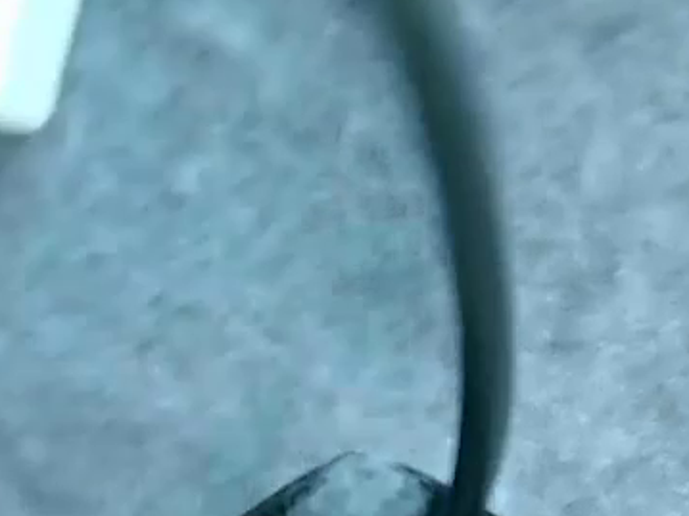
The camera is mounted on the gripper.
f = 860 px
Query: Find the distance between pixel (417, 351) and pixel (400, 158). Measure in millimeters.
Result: The segment joining pixel (417, 351) and pixel (400, 158) has a length of 32 millimeters.
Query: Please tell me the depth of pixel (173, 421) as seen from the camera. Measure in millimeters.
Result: Pixel (173, 421) lies at roughly 143 millimeters from the camera.
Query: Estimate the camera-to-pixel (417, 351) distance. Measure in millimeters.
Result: From where the picture was taken, pixel (417, 351) is about 141 millimeters away.
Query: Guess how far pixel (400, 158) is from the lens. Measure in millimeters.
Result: Pixel (400, 158) is at a depth of 140 millimeters.
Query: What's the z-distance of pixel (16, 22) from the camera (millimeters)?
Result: From where the picture was taken, pixel (16, 22) is about 126 millimeters away.
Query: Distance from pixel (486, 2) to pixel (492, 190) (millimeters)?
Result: The straight-line distance between pixel (492, 190) and pixel (486, 2) is 29 millimeters.
